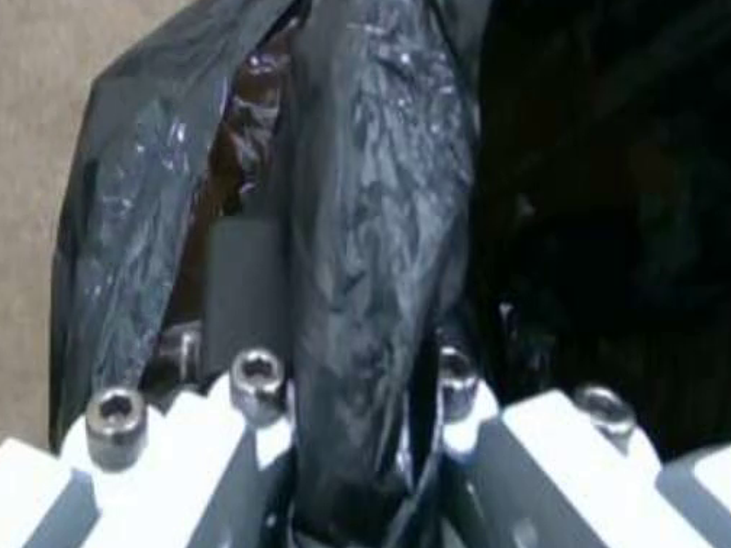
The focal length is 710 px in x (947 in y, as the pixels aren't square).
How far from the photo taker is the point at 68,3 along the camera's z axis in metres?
0.67

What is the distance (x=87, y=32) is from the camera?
2.186 ft

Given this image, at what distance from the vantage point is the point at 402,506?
0.306 ft

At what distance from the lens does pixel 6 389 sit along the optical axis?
0.52 meters

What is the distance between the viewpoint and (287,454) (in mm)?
94

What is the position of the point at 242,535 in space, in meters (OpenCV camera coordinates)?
(-0.015, 0.024, 0.087)

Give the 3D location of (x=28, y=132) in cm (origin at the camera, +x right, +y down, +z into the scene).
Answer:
(-30.5, -9.5, 59.8)

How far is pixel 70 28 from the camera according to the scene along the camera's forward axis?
2.160 ft

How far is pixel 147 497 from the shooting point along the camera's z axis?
0.07m

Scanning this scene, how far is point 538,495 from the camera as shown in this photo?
0.08 meters

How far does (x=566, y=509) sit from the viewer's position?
0.08m
